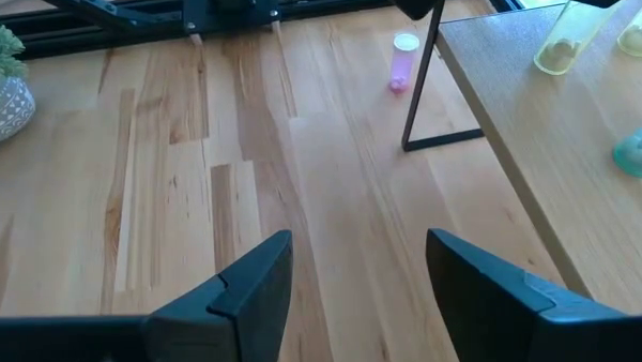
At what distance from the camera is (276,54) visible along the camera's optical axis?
449mm

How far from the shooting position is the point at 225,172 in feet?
1.19

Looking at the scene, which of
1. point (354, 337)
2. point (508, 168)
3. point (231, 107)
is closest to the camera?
point (508, 168)

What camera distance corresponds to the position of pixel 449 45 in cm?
23.2

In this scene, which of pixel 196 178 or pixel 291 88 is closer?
pixel 196 178

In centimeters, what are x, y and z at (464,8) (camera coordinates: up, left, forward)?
(24.5, -20.4, 48.4)

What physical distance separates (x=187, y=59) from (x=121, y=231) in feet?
0.78

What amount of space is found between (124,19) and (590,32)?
0.48 m

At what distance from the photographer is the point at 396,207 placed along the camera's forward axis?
33.2 centimetres

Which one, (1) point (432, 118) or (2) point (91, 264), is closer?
(2) point (91, 264)

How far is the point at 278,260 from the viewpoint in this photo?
0.275ft

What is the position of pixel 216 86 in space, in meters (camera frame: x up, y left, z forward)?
(0.114, 0.125, 0.425)

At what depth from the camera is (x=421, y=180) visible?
34.5 centimetres

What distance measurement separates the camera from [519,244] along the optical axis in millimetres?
306

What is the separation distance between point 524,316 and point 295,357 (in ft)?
0.81

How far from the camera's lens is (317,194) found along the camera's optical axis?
0.34 metres

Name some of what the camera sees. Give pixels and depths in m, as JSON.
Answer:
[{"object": "table", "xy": [336, 194], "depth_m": 0.342}]

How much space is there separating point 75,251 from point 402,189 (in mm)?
313
